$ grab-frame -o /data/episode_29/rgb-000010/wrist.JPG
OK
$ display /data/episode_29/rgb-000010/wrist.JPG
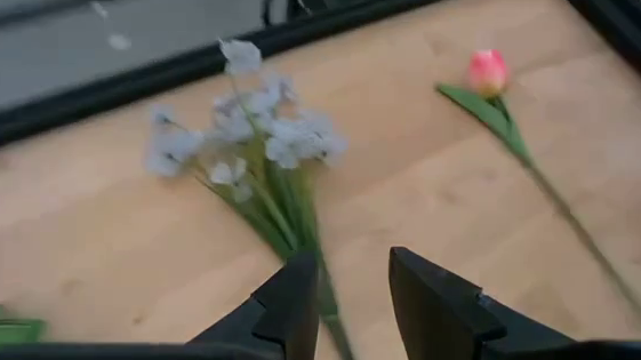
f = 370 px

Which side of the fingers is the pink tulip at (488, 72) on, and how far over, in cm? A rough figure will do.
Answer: Right by 15 cm.
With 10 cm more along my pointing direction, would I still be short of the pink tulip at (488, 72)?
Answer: Yep.
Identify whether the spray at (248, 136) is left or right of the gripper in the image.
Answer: Left.
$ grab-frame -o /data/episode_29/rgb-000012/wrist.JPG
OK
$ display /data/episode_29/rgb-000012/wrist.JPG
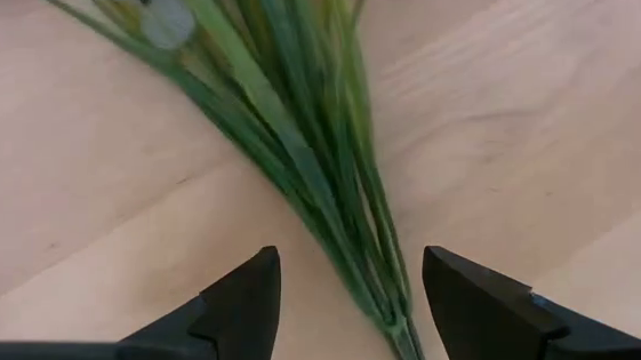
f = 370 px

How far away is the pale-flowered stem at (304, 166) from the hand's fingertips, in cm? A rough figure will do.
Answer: 3 cm.
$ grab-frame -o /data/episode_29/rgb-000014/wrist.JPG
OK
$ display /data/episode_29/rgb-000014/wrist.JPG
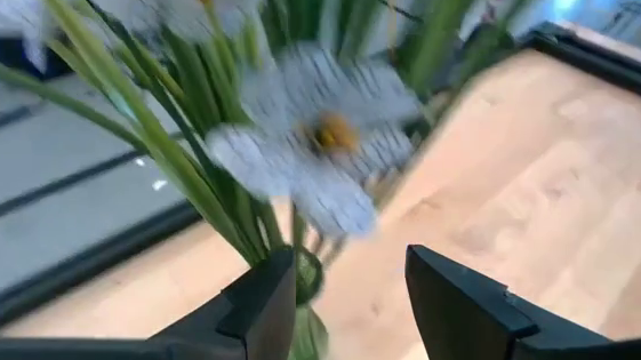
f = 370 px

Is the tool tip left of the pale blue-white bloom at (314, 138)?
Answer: Nope.
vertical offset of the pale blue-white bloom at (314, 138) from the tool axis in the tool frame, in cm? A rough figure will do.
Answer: Up by 4 cm.
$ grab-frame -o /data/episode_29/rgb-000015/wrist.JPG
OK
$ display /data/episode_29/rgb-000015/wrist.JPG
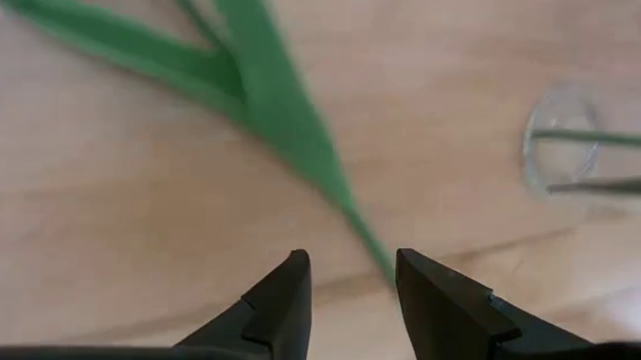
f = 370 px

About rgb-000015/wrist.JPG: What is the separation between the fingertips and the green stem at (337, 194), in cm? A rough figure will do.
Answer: 4 cm.
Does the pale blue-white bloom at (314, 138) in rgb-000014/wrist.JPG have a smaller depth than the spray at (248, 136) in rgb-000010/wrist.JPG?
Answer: Yep.
